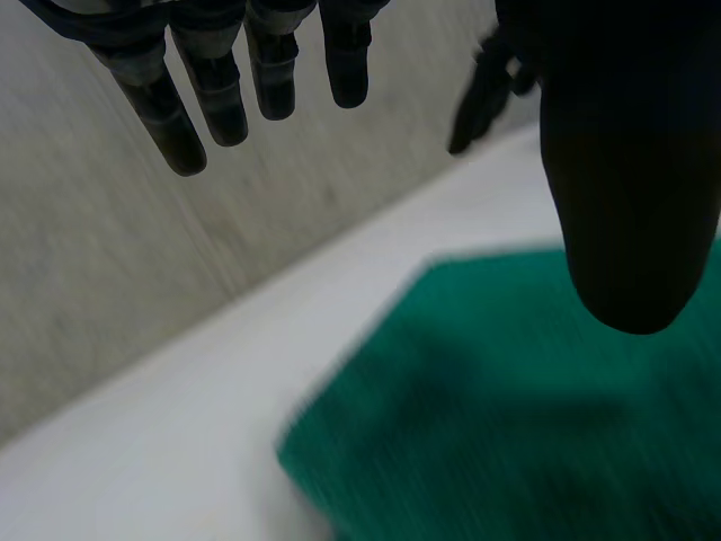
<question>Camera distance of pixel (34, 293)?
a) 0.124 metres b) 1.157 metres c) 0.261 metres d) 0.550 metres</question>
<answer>d)</answer>
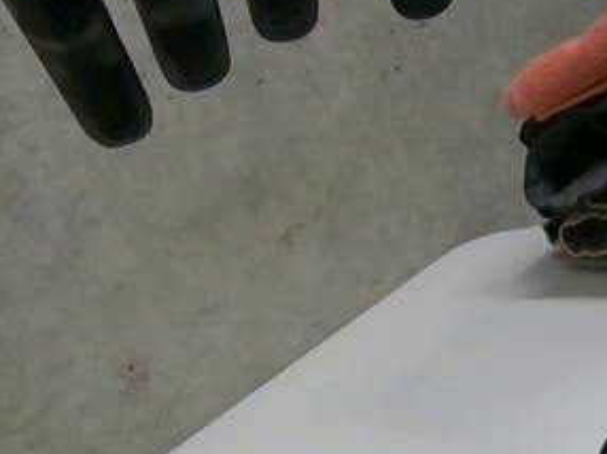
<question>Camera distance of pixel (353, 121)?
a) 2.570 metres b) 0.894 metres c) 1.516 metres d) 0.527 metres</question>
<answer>b)</answer>
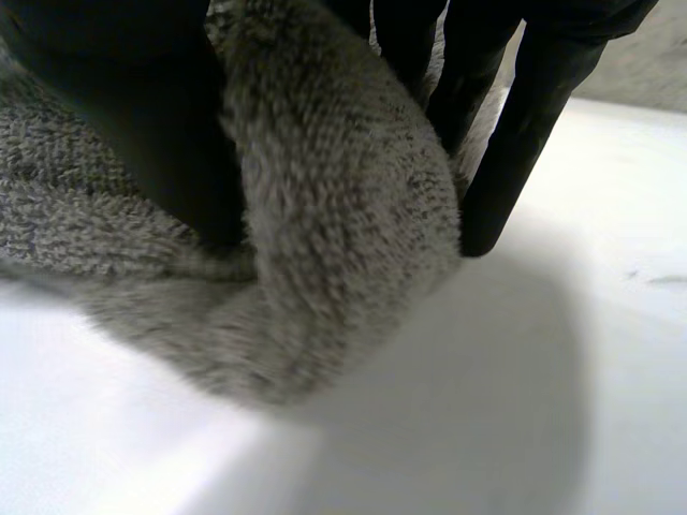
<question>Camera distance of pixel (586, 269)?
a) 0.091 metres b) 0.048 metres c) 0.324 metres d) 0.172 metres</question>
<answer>c)</answer>
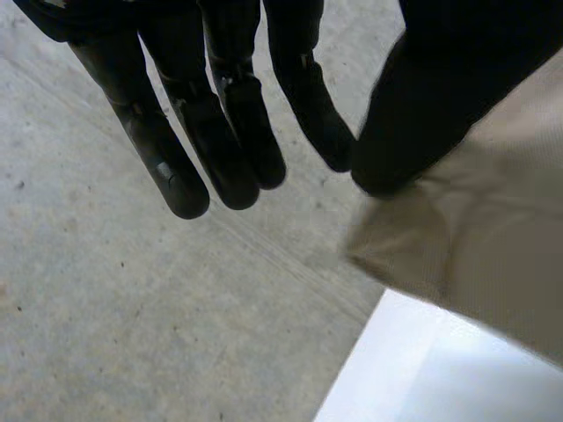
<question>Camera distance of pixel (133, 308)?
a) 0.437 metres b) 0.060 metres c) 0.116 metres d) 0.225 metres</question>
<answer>a)</answer>
